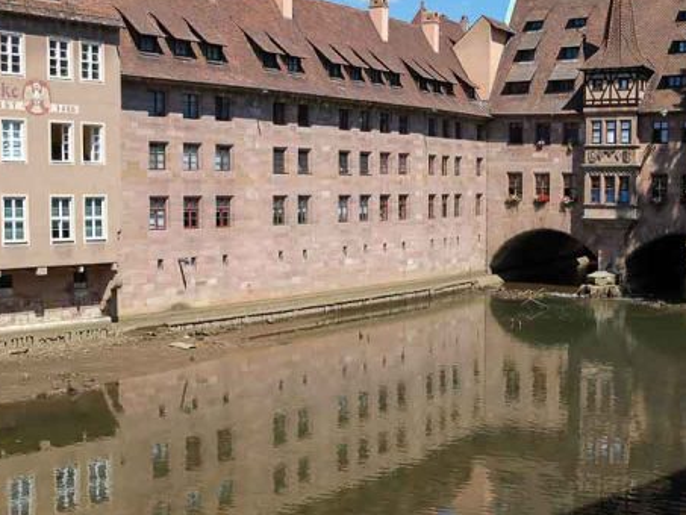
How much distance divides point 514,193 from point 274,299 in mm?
19454

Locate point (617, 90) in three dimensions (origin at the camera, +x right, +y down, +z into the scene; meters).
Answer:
(14.66, -8.96, 55.34)

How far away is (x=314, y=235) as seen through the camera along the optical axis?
5122cm

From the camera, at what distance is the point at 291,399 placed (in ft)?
109

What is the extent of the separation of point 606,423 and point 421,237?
28.9m

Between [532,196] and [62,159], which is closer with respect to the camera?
[62,159]

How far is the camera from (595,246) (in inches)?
2282

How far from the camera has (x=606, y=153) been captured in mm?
56118

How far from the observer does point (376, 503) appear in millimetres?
23631

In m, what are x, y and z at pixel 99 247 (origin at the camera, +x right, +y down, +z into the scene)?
(-9.05, -0.36, 39.77)

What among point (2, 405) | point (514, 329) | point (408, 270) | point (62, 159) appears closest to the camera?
point (2, 405)

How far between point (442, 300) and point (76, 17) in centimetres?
2541

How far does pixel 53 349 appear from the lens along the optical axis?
37.9 meters

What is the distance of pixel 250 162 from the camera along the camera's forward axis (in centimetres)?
4764

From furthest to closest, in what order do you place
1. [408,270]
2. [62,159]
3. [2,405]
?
[408,270], [62,159], [2,405]

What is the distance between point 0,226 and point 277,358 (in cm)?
1074

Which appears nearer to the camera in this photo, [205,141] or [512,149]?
[205,141]

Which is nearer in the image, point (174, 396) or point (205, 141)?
point (174, 396)

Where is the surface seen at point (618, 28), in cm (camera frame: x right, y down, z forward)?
(1463, -1220, 5496)

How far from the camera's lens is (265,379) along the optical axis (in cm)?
3582

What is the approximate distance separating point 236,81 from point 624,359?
2034 centimetres

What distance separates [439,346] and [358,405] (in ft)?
35.4

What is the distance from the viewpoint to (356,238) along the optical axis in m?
53.9
